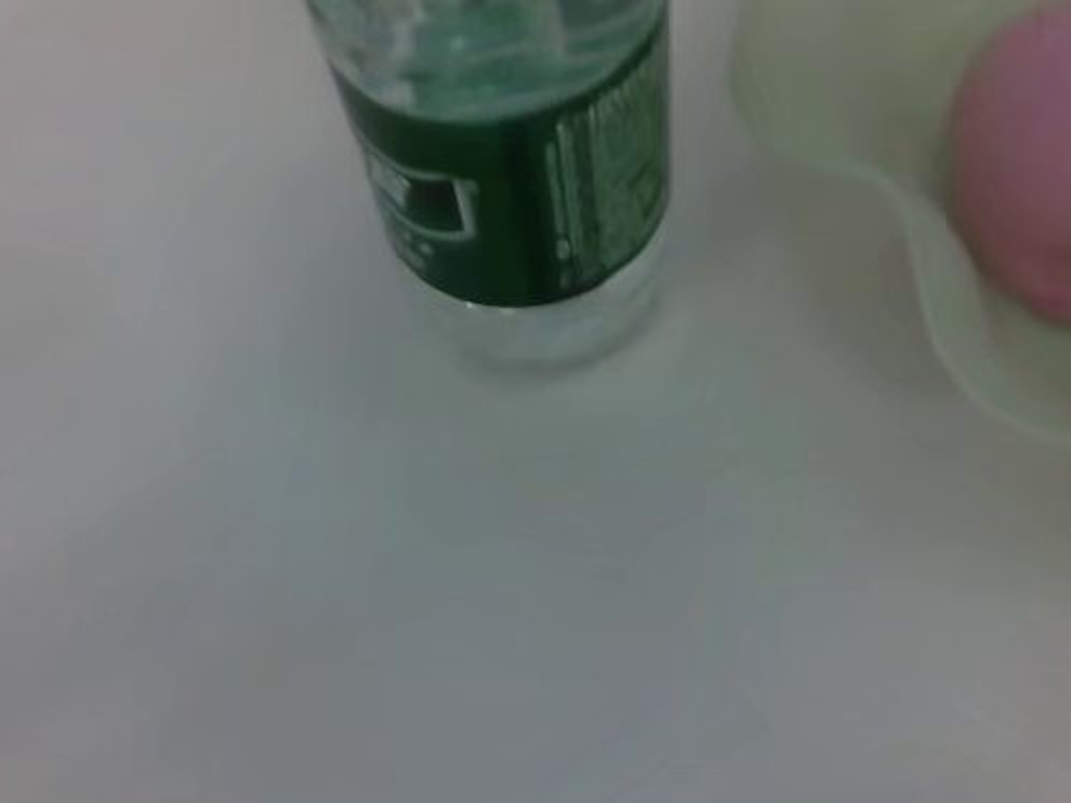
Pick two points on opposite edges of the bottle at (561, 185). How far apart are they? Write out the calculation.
Physical size: about 5.5 cm
Opposite edges: (373, 185), (667, 185)
Size in pixels = 667 - 373 = 294 px
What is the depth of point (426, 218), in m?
0.23
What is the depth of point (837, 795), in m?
0.24
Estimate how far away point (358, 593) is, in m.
0.27
